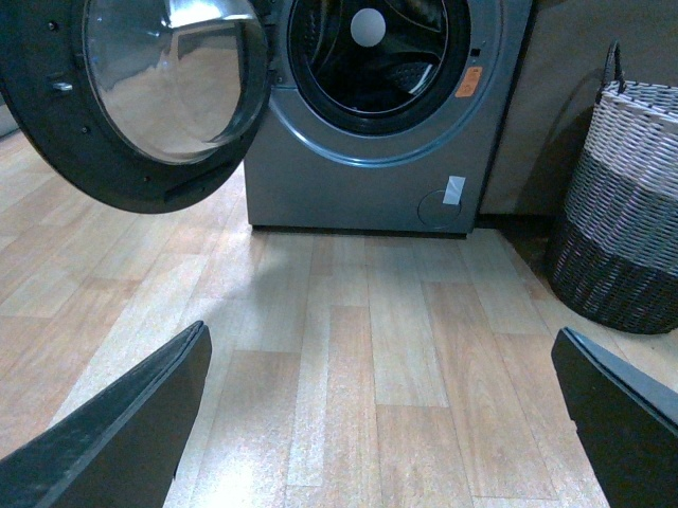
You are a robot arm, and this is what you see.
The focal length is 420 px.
How far is point [107, 373] from where the picture was taken? [cm] Say it as you would aloud. seventy-four centimetres
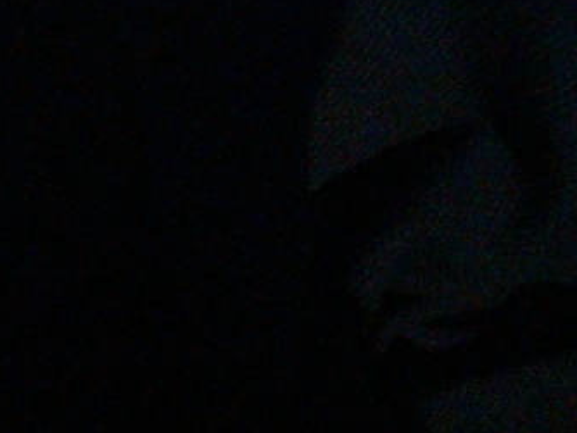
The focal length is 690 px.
How far is point [489, 371] from where the picture was taken? [cm] Say it as you would aloud. ten centimetres
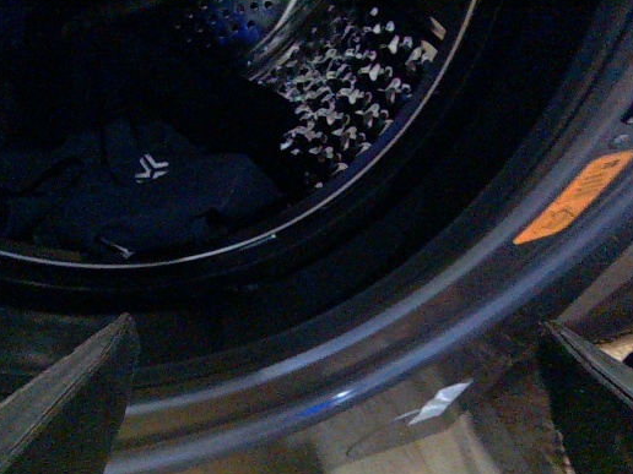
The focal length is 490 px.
How far is point [475, 330] from where the picture was taken? [cm] Say it as you would aloud. thirty-five centimetres
